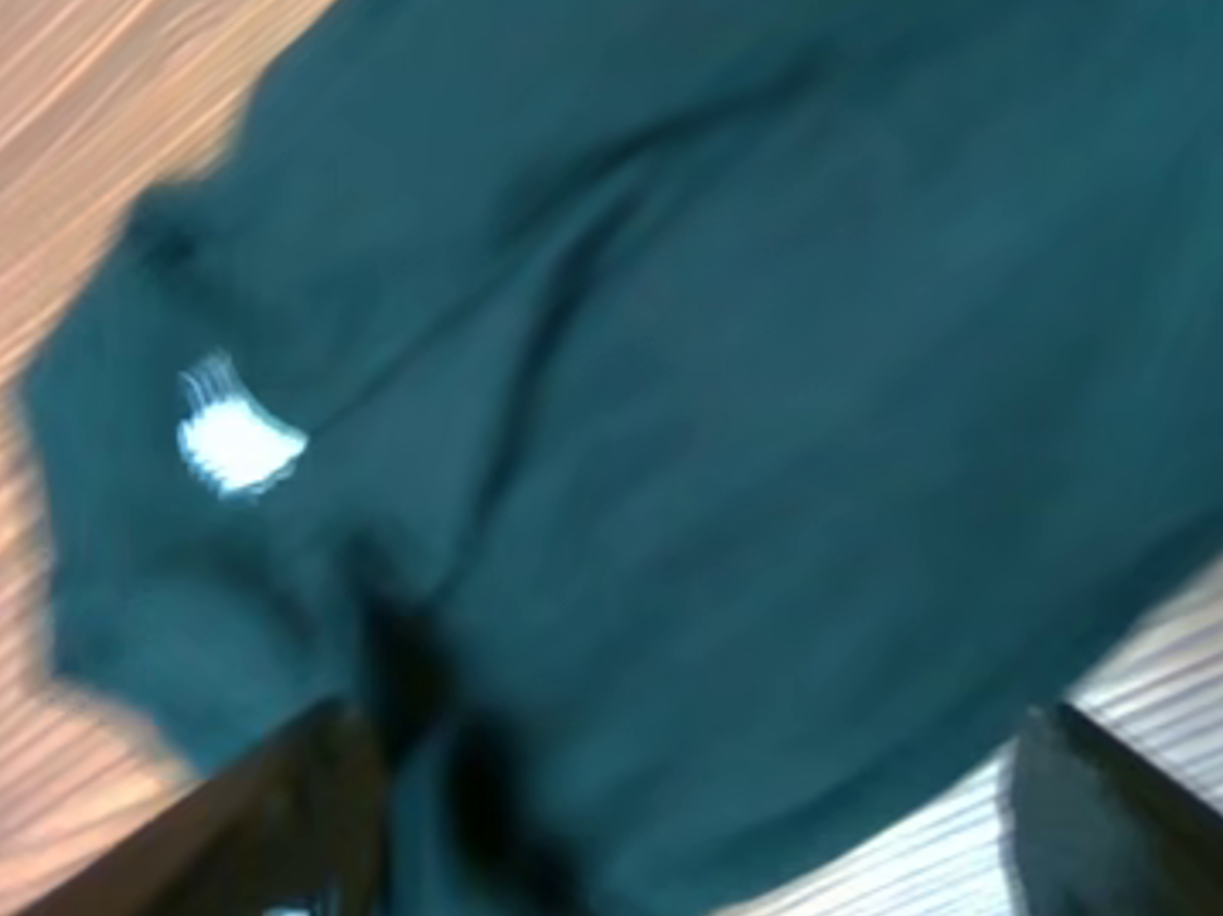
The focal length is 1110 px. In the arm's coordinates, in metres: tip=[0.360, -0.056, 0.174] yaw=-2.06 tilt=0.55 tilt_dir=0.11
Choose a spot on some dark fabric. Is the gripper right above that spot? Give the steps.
Dark fabric: pixel (877, 199)
Where the gripper would land: (942, 514)
Gap right in the picture ~ -0.016 m
Gap up in the picture ~ 0.077 m
Picture right, in the arm's axes = (cos(yaw), sin(yaw)) = (cos(-2.06), sin(-2.06)) = (-0.470, -0.883)
Picture up, in the arm's axes = (-sin(yaw), cos(yaw)) = (0.883, -0.470)
Move = gap right * picture right + gap up * picture up = -0.016 * (-0.470, -0.883) + 0.077 * (0.883, -0.470) = (0.076, -0.022) m
New position = tip + move = (0.360, -0.056) + (0.076, -0.022) = (0.436, -0.078) m
Length of the move = sqrt(0.076**2 + (-0.022)**2) = 0.079 m
Lined up (within 0.02 m)? 0.079 >= 0.02, so no
